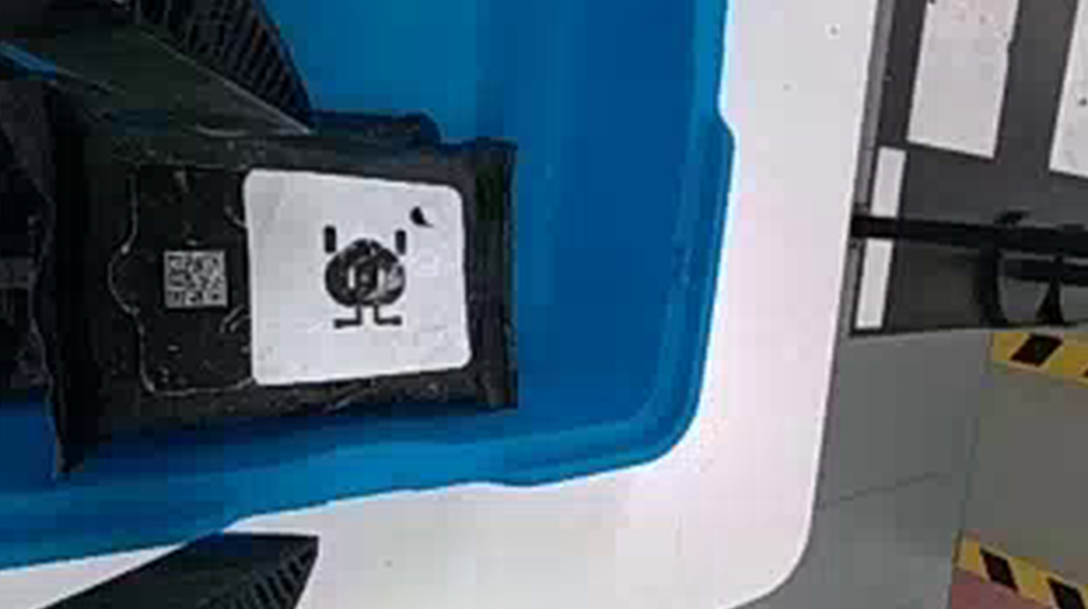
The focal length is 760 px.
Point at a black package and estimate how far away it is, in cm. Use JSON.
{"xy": [278, 274], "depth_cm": 19.9}
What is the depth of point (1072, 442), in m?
2.00
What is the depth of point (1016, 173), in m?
2.07
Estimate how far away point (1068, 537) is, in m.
2.03
